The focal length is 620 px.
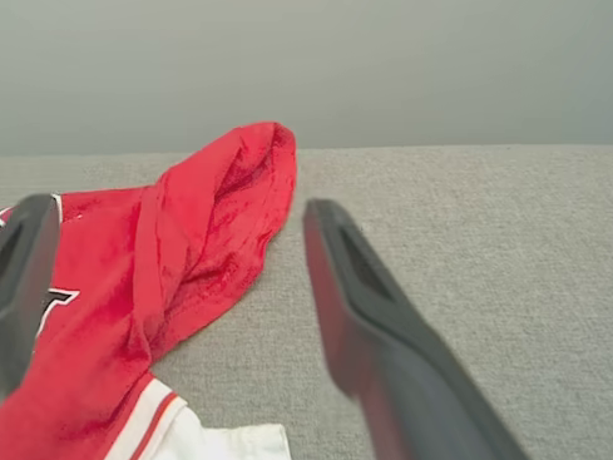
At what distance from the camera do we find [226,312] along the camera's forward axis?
12.45 inches

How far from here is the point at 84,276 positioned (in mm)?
298

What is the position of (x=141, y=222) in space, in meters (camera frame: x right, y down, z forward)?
(-0.088, -0.003, 0.322)

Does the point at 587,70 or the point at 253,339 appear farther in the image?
the point at 587,70

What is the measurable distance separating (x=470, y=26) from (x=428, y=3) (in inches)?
1.94

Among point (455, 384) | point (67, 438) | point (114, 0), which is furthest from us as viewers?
point (114, 0)

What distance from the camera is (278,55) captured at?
2.038ft

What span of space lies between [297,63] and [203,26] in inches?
4.06

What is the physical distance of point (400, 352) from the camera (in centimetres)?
8.4

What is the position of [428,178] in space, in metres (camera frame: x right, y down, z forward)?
(0.078, -0.035, 0.438)

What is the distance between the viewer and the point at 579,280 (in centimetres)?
36.3

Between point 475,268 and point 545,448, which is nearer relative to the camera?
point 545,448

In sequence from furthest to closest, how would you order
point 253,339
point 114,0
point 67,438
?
point 114,0, point 253,339, point 67,438

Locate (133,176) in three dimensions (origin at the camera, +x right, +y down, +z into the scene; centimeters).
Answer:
(-12.0, -3.7, 41.9)

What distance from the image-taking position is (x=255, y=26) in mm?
598

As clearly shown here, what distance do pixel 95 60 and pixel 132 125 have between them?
8.6 centimetres

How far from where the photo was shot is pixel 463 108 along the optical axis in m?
0.68

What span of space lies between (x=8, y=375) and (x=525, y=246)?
1.124ft

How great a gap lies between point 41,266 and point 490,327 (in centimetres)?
27.2

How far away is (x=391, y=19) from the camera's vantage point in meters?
0.61

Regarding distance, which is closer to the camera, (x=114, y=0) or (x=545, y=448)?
(x=545, y=448)

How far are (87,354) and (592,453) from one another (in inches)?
8.09

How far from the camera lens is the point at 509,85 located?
66.5 centimetres
